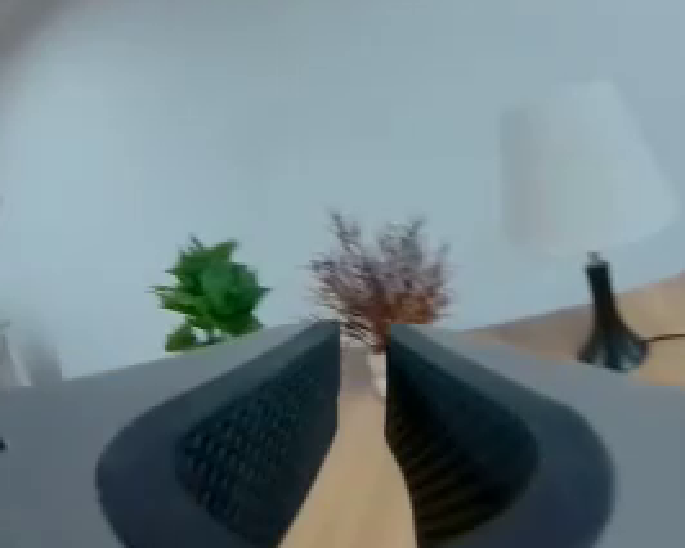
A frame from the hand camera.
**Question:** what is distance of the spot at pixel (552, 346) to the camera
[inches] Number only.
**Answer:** 22.9

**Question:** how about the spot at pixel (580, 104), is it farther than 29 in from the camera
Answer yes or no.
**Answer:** No.

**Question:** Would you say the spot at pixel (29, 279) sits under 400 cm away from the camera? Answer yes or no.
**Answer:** Yes.

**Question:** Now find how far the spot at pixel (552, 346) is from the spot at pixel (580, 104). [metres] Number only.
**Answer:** 0.381

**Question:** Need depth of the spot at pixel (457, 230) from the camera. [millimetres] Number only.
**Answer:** 1175

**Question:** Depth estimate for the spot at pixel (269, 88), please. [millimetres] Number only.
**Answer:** 1234

